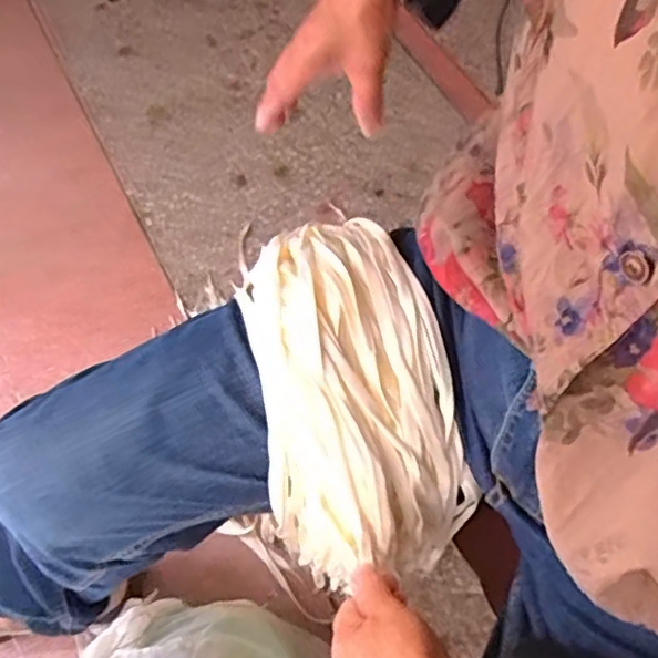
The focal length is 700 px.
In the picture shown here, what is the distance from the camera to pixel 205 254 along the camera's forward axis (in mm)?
1021

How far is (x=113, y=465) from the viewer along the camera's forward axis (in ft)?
1.333

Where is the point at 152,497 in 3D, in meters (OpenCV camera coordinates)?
(-0.107, 0.102, 0.423)

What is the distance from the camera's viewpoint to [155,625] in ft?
1.836

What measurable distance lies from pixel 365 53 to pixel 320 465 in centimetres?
27.4

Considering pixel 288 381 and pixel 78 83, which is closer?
pixel 288 381

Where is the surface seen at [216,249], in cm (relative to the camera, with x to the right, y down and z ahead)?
(-16.5, -11.6, 102.6)

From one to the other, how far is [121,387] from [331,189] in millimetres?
715

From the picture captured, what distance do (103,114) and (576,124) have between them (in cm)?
107.5

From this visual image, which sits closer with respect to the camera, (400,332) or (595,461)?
(595,461)

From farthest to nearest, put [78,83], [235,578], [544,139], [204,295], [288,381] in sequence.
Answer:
[78,83] → [204,295] → [235,578] → [288,381] → [544,139]

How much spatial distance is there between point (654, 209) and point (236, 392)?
0.264 meters

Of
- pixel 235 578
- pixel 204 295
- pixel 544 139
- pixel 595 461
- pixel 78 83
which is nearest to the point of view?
pixel 544 139

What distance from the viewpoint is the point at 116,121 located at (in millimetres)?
1154

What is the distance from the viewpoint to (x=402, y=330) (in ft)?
1.365

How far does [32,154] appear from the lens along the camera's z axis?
1.123 m

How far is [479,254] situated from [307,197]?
2.491 ft

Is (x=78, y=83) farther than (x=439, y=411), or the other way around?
(x=78, y=83)

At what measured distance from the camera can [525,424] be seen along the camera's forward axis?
1.053ft

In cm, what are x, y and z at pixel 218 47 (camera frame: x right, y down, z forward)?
(-19.4, -49.7, 123.3)

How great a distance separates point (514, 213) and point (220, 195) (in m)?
0.814

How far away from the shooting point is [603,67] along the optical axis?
215 millimetres

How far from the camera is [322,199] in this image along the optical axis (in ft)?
3.500
